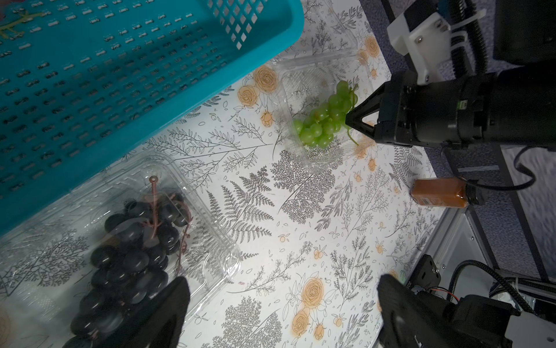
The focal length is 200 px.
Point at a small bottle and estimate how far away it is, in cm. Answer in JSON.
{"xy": [450, 192], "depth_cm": 35.5}
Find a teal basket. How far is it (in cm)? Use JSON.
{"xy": [107, 67], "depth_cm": 20.2}
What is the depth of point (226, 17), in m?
0.233
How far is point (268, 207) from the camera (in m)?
0.272
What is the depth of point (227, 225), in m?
0.247
